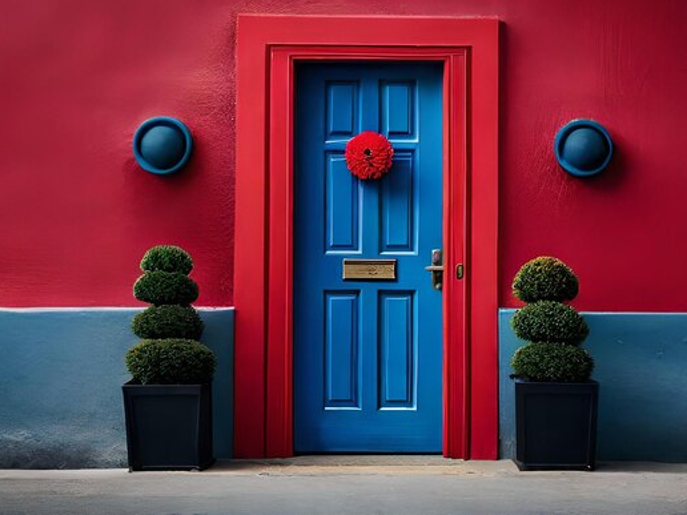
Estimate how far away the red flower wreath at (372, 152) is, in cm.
619.5
